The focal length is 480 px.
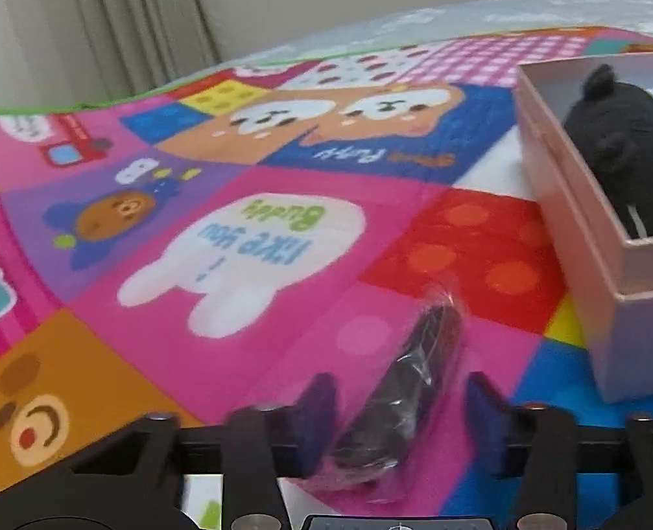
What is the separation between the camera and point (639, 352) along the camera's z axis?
0.12 metres

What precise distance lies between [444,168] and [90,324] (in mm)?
252

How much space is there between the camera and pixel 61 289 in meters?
0.33

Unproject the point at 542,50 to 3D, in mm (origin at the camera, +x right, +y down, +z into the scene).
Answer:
(246, -255, 487)

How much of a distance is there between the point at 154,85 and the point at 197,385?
1.95 meters

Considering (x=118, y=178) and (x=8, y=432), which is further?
(x=118, y=178)

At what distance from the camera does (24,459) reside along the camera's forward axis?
19.8 centimetres

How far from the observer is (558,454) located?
7.2cm

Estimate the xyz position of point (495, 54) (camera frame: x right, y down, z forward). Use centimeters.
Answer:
(19.2, -24.9, 50.4)

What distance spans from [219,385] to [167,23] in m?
1.92

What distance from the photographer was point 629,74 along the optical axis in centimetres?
23.7

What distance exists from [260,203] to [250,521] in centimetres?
29.7

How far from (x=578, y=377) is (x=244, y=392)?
0.13 metres

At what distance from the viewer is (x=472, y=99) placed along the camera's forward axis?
1.359 feet

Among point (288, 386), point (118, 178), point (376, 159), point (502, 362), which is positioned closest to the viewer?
point (502, 362)

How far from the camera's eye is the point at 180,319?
256mm

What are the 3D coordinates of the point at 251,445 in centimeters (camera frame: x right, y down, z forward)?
(-1.4, 3.3, 8.3)

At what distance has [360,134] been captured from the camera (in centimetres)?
40.8

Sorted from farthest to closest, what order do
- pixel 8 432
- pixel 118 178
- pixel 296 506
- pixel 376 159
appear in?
pixel 118 178
pixel 376 159
pixel 8 432
pixel 296 506

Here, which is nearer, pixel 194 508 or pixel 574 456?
pixel 574 456

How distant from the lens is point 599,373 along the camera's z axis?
0.14m

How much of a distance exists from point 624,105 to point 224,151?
1.265 ft
